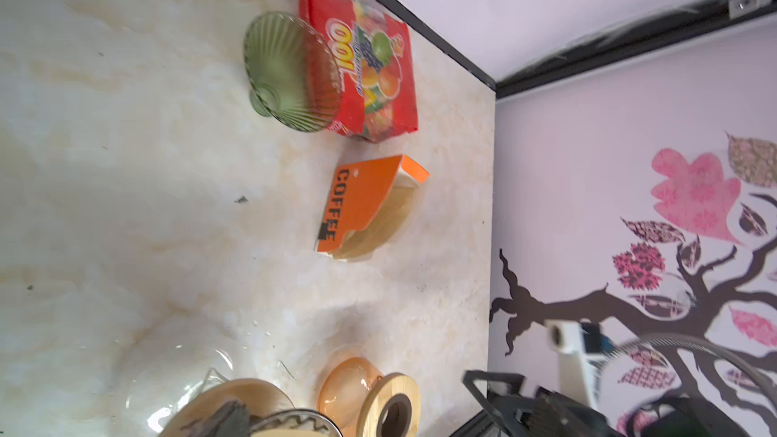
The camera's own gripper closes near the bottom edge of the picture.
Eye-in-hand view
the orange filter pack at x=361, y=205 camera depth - 34.7cm.
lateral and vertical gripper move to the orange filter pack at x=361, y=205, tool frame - Left: 2.5cm, then down: 2.8cm.
